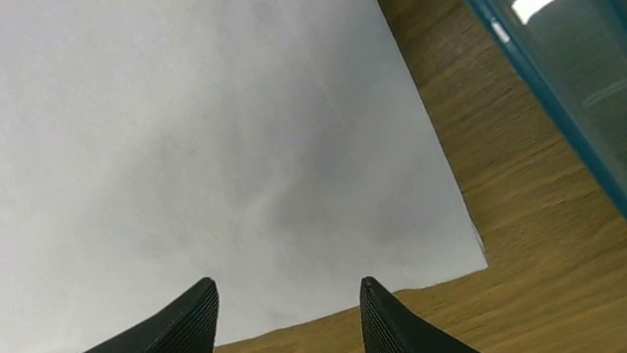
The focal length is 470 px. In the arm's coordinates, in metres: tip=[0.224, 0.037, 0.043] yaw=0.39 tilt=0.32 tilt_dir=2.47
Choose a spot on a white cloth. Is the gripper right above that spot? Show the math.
White cloth: pixel (154, 114)
Going straight down, the gripper lands at: (302, 230)
Gap right in the picture ≈ -0.049 m
Gap up in the picture ≈ 0.045 m
Picture right, in the arm's axes = (cos(yaw), sin(yaw)) = (cos(0.39), sin(0.39)) = (0.925, 0.380)
Picture up, in the arm's axes = (-sin(yaw), cos(yaw)) = (-0.380, 0.925)
Move = gap right × picture right + gap up × picture up = -0.049 × (0.925, 0.380) + 0.045 × (-0.380, 0.925) = (-0.062, 0.023) m
Goal = tip + move = (0.224, 0.037) + (-0.062, 0.023) = (0.162, 0.060) m
Distance to move = √((-0.062)² + 0.023²) = 0.066 m
Lined up (within 0.02 m)? 0.066 ≥ 0.02, so no
